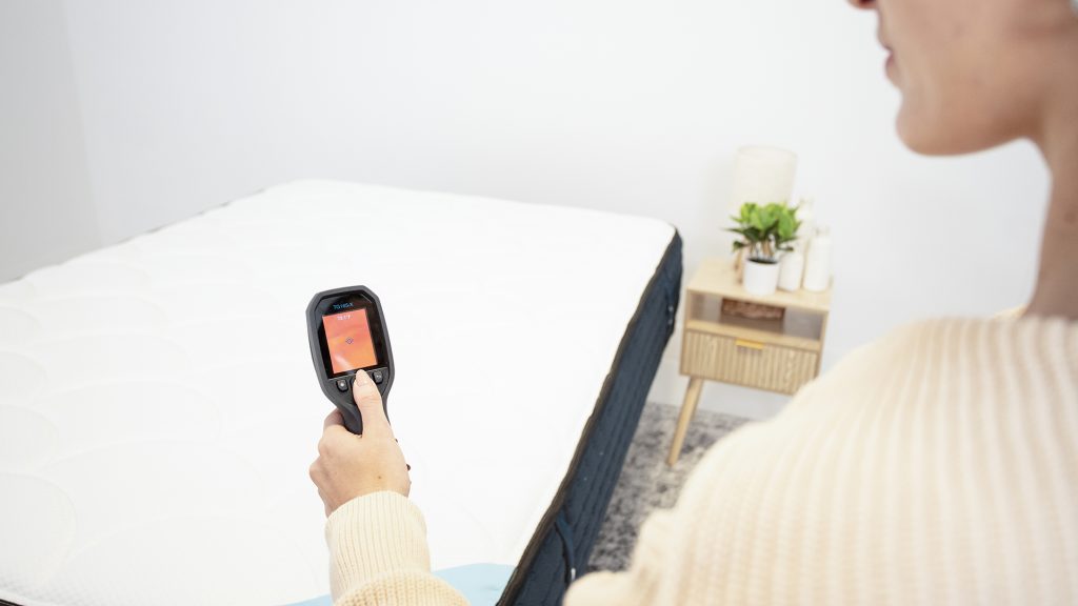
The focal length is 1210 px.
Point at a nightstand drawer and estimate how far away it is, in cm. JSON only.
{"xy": [746, 362], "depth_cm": 317.7}
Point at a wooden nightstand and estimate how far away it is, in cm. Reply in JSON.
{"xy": [746, 341], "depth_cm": 314.5}
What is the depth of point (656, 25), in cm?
344.1
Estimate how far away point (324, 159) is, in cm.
399.6
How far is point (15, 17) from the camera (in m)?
4.012
